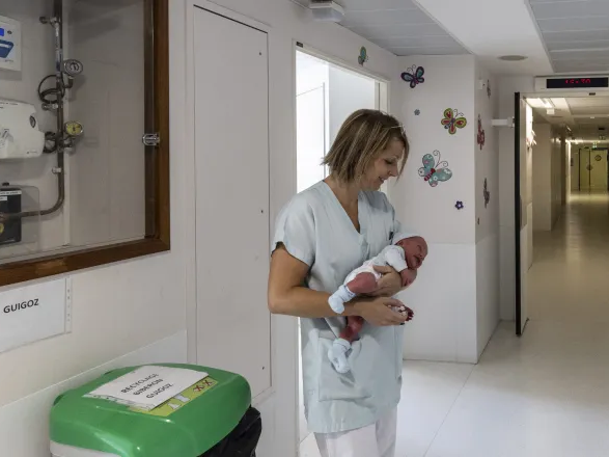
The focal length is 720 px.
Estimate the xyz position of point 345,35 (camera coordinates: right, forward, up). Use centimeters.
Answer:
(24, 412, 110)

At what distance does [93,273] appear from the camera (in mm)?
2000

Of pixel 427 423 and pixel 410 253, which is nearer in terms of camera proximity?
pixel 410 253

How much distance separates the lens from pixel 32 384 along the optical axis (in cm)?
179

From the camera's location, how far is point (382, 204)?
83.7 inches

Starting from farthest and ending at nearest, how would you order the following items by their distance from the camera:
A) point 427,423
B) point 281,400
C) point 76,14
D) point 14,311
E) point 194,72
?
1. point 427,423
2. point 281,400
3. point 194,72
4. point 76,14
5. point 14,311

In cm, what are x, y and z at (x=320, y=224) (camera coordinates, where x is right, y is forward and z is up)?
(4, 191, 1)

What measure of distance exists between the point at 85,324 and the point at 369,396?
31.1 inches

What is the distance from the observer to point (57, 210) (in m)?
2.03

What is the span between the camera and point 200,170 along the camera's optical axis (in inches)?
101

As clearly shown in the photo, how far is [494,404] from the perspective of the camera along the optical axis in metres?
4.33

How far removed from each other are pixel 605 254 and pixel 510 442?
8.02 m

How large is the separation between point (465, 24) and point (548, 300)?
435 centimetres

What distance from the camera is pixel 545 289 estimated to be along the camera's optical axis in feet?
26.9

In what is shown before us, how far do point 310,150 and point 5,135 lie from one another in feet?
12.2

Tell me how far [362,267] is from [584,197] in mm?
26828

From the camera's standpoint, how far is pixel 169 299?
239 centimetres

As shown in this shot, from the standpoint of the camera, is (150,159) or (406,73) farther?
(406,73)

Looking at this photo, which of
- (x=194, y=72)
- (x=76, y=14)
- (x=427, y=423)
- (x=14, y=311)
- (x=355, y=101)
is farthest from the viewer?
(x=355, y=101)

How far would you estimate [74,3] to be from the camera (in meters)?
2.08

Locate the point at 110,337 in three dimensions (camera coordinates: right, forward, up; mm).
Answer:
(-548, 2063, -307)

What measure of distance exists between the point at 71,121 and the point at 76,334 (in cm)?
61

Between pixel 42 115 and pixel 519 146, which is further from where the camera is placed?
pixel 519 146
